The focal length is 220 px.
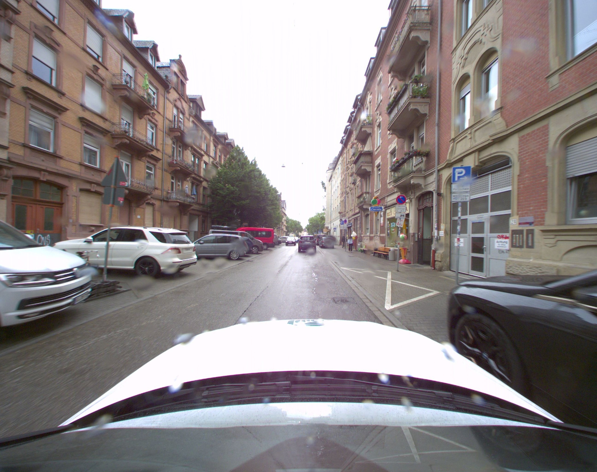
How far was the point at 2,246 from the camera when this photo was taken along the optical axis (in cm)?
328

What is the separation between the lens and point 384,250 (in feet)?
52.8

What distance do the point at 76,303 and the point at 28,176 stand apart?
13.1 metres

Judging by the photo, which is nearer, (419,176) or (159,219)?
(419,176)

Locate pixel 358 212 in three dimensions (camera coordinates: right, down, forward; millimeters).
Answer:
(6084, -2378, 24328)

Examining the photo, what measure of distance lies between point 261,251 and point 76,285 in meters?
16.5

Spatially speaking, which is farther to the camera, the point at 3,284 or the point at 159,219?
the point at 159,219

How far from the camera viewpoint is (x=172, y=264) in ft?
25.3

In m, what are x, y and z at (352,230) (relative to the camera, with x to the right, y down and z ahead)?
(6.12, -0.46, 27.16)

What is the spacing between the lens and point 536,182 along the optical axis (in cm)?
561

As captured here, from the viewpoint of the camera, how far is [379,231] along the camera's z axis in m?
17.6

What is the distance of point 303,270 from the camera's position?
9.94 m

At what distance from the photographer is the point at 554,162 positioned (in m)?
5.24

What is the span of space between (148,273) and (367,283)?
24.1 ft

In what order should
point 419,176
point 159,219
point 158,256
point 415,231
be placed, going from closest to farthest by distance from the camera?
1. point 158,256
2. point 419,176
3. point 415,231
4. point 159,219

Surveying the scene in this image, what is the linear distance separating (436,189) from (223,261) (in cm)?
1180

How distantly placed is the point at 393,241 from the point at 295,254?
7.99m

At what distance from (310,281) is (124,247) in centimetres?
645

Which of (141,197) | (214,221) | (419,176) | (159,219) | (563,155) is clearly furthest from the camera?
(214,221)

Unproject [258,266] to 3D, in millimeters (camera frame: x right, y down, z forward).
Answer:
(-2356, 1664, 11891)

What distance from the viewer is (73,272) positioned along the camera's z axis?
392 cm

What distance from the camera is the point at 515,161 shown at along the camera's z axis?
20.3ft

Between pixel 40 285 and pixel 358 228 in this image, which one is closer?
pixel 40 285
